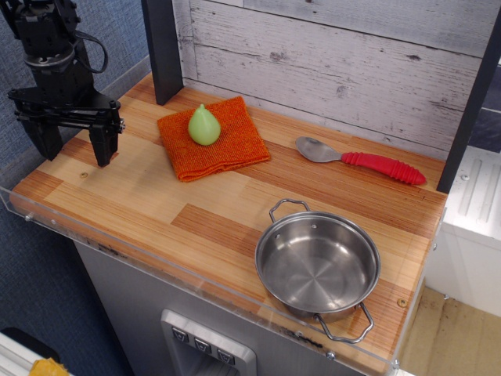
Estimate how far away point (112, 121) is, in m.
0.424
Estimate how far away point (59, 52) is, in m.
0.375
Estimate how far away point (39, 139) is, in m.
0.437
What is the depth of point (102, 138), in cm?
42.3
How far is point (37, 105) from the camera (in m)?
0.414
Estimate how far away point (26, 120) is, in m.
0.423
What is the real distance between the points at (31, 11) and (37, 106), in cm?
9.6
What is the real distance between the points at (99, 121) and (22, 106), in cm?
7.6
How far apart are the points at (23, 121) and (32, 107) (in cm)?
1.4
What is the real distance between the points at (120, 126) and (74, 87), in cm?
5.0
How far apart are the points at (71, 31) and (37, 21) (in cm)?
2.8
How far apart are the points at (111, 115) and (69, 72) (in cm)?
5.2
